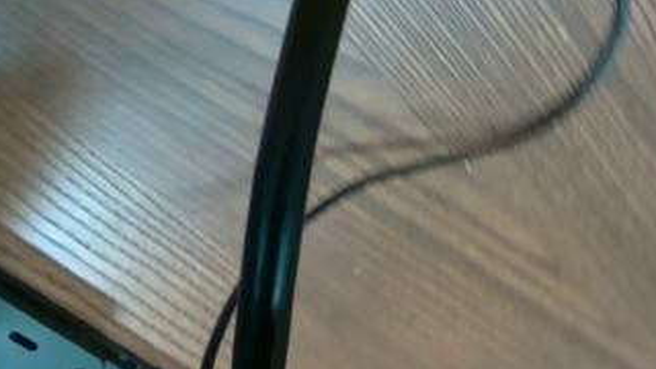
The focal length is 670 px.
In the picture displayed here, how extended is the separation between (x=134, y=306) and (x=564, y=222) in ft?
0.812

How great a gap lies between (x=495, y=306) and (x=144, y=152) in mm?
230

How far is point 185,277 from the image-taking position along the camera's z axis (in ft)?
1.167

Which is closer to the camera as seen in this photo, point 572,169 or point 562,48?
point 562,48

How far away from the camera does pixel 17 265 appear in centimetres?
32.9

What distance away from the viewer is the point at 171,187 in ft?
1.082

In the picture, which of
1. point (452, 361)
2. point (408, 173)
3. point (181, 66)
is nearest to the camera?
point (181, 66)

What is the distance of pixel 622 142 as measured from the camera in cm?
37.9

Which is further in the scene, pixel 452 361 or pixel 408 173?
pixel 452 361

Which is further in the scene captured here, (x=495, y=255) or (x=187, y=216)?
(x=495, y=255)

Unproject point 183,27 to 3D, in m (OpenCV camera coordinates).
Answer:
(-0.065, -0.071, 0.295)

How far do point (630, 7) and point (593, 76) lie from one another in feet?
0.120

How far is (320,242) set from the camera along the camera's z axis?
365 millimetres

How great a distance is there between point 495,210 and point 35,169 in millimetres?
244

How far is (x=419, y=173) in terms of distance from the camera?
1.177ft

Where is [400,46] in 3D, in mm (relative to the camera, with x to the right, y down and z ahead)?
(34, -66, 324)

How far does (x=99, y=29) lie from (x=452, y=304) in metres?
0.253

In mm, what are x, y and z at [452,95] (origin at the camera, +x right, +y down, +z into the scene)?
(61, -45, 342)

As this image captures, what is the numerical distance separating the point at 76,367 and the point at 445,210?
0.215 metres

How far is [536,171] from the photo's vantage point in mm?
375

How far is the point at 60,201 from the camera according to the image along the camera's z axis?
0.319m

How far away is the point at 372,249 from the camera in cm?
37.4

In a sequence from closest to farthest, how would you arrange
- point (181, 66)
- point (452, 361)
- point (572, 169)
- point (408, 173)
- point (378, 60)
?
1. point (181, 66)
2. point (378, 60)
3. point (408, 173)
4. point (572, 169)
5. point (452, 361)
